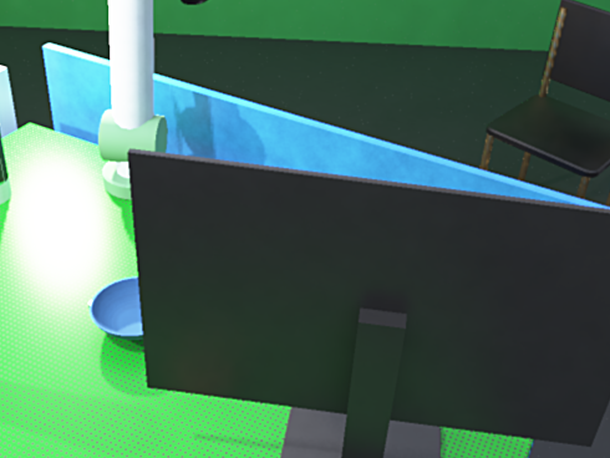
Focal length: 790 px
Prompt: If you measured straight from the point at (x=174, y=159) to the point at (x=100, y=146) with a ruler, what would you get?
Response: Close to 721 mm.

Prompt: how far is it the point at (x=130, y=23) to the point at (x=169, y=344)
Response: 671 mm or so.

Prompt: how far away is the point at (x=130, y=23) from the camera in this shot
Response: Looks like 1426 mm.

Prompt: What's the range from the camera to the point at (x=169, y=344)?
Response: Its depth is about 1017 mm.

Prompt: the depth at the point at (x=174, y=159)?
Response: About 853 mm from the camera.

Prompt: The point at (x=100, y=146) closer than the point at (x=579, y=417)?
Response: No

